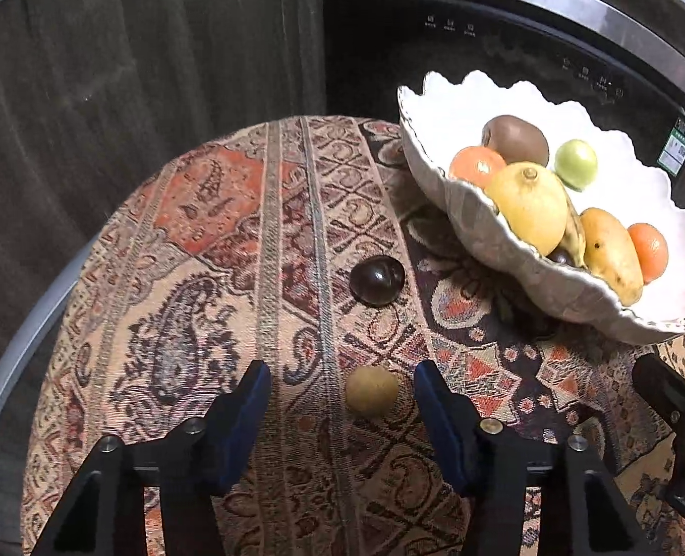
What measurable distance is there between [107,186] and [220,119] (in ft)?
0.608

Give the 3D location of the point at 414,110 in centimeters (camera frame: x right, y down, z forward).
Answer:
(5.1, -11.9, 19.4)

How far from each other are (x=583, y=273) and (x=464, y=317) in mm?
78

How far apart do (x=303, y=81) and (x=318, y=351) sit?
0.503 meters

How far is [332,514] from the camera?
10.3 cm

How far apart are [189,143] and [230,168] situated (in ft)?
0.535

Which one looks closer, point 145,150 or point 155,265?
point 155,265

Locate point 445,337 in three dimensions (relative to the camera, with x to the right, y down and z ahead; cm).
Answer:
(5.5, 3.1, 15.6)

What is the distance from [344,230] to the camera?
0.201 m

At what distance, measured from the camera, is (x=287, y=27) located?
1.215 ft

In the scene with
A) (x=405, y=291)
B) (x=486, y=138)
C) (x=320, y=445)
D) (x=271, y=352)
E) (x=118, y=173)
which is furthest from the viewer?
(x=118, y=173)

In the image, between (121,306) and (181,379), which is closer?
(181,379)

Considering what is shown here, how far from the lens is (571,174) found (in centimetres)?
21.6

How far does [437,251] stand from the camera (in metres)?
0.190

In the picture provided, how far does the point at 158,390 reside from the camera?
13.3 cm

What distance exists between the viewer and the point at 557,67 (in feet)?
0.844

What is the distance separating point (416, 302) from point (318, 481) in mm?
106

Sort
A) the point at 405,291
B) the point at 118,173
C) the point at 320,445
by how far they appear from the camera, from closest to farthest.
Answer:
1. the point at 320,445
2. the point at 405,291
3. the point at 118,173

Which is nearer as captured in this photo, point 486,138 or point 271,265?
point 271,265

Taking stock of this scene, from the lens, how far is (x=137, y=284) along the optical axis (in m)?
0.174

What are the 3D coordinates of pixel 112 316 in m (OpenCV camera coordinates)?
(-0.147, 0.024, 0.158)

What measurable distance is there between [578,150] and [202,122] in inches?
17.07

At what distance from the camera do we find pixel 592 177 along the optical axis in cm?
20.8
